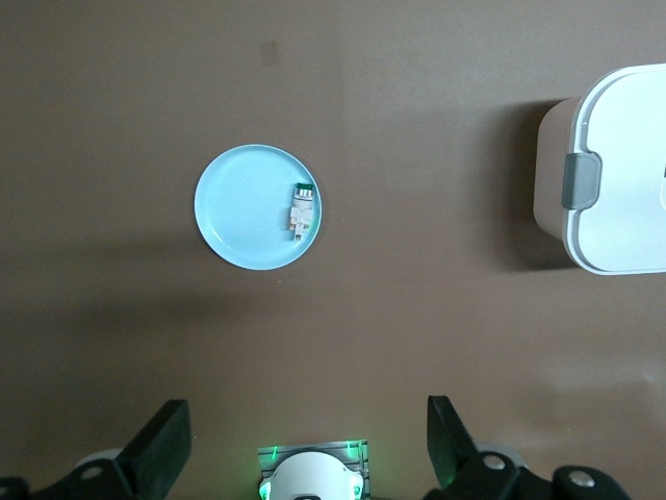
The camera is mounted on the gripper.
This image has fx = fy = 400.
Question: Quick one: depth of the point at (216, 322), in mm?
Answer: 650 mm

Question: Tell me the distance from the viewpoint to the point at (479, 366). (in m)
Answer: 0.688 m

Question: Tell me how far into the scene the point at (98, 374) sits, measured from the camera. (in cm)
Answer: 66.6 cm

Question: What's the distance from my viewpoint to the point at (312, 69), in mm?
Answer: 556 mm

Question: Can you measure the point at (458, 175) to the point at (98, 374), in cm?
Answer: 66.4 cm

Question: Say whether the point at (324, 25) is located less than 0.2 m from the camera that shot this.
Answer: Nope

